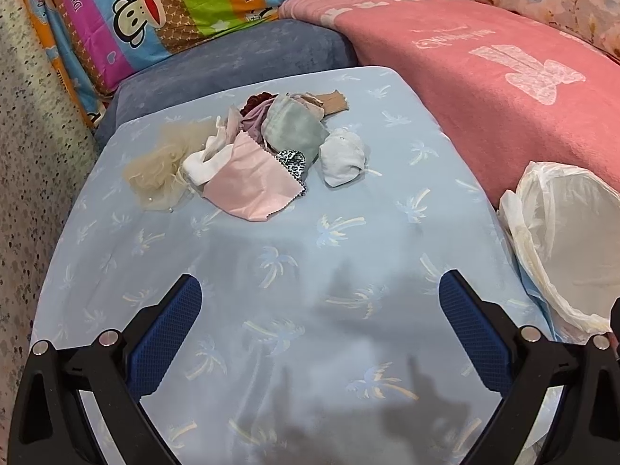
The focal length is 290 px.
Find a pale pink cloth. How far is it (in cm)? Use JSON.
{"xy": [252, 185], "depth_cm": 33.6}
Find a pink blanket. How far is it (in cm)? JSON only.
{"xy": [518, 91], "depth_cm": 39.5}
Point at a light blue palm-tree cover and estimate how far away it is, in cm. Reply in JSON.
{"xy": [320, 371], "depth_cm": 21.6}
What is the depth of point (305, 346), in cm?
23.3
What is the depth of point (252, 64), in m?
0.724
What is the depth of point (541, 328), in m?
0.199
